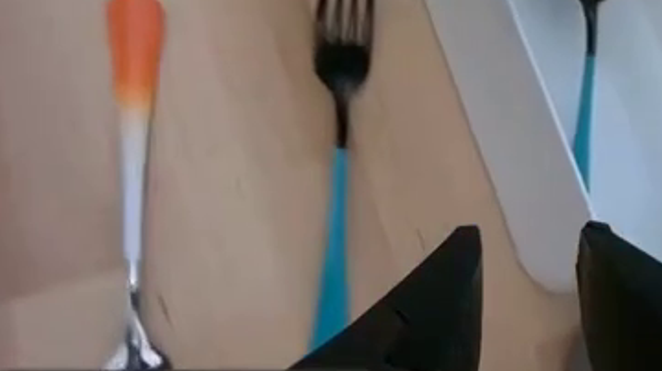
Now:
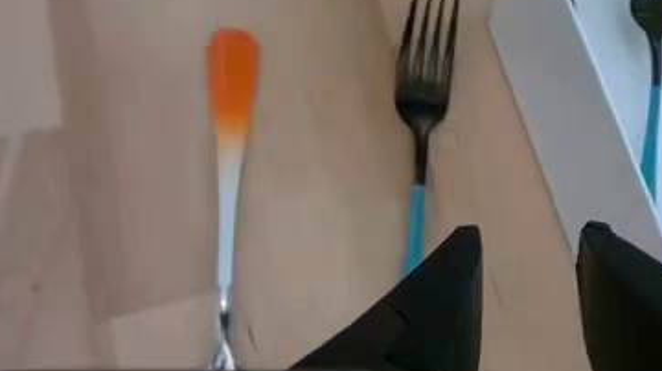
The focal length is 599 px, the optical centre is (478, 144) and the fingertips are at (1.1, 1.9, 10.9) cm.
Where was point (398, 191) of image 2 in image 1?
[318, 156]
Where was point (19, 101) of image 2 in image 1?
out of view
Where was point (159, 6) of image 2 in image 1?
out of view
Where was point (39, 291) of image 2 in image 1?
out of view
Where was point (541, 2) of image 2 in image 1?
out of view
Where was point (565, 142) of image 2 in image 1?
[492, 106]
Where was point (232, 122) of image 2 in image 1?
[136, 89]
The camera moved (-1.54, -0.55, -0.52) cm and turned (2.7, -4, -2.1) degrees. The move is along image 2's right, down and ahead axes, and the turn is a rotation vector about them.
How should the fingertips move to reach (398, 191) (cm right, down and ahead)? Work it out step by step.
Match in image 1: (318, 156)
Lens distortion: small
With the camera's turn undone = (318, 156) rotated by (-2.7, 4, 2.1) degrees = (361, 179)
Parallax in x = 361 - 398 = -37 px
Pixels from centre = 361 - 478 = -117 px
Depth = (focal length * move right - pixels from centre * move ahead) / parallax = (599 * (-1.54) - (-117) * (-0.52)) / (-37) = (-922.46 - 60.84) / (-37) = -983.3 / (-37) = 26.6 cm
Right of the camera = (x - centre x) * depth / focal length = (398 - 478) * 26.6 / 599 = -3.6 cm
Down from the camera = (y - centre y) * depth / focal length = (191 - 144) * 26.6 / 599 = 2.1 cm
Offset = (right, down, depth) - fingertips = (-3.6, 2.1, 26.6) - (1.1, 1.9, 10.9) = (-4.7, 0.2, 15.7) cm
Would the fingertips close on that exact spot? no
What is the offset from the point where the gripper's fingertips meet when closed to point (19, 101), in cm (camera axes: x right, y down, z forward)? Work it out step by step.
Match in image 1: out of view, so can't triangulate
Estimated depth: about 23.2 cm
Right of the camera: about -18.0 cm
Down from the camera: about -1.7 cm
Offset = (right, down, depth) - fingertips = (-18.0, -1.7, 23.2) - (1.1, 1.9, 10.9) = (-19.1, -3.6, 12.3) cm
Would the fingertips close on that exact spot? no
